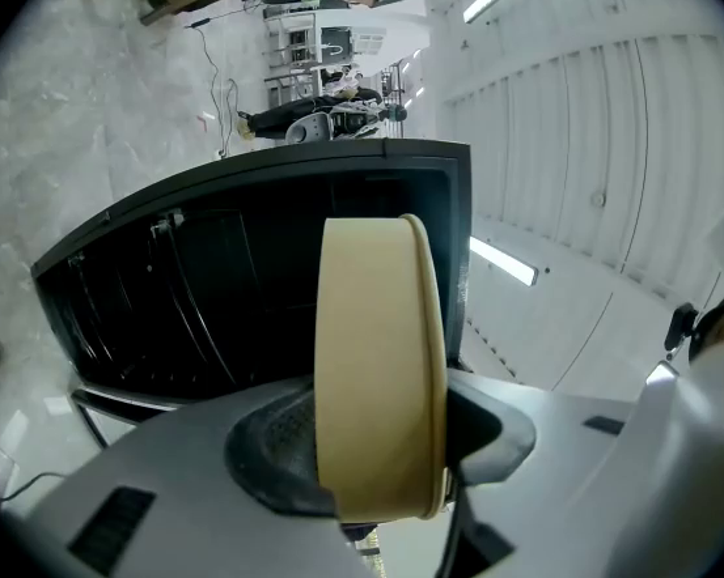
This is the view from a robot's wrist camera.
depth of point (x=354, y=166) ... 18.1 centimeters.
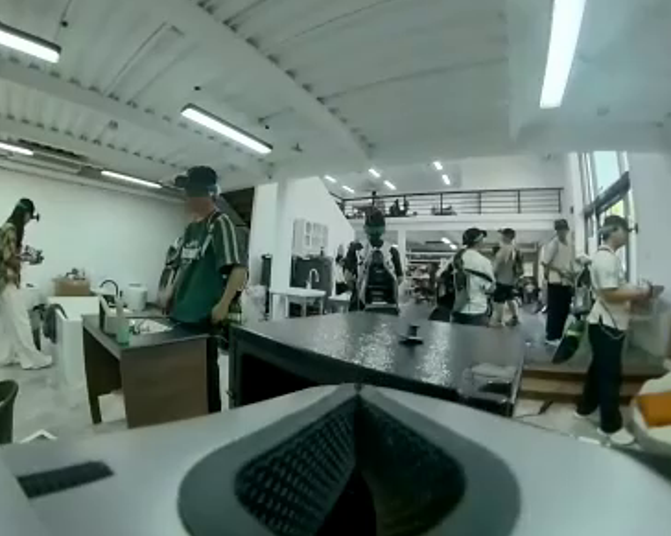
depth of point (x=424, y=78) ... 201.0 centimeters.
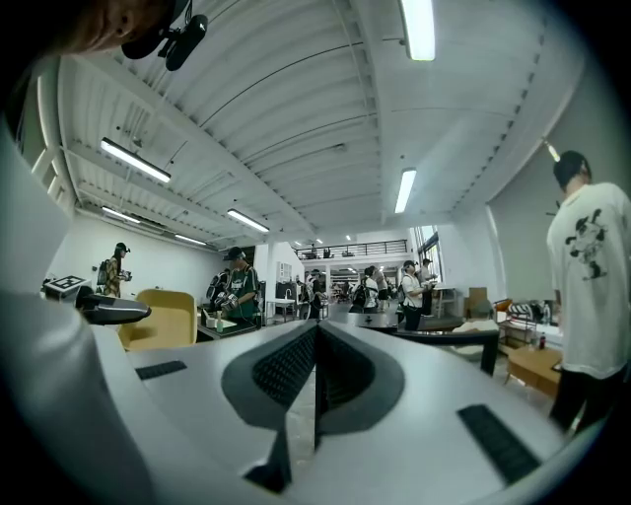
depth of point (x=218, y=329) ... 111.2 centimeters.
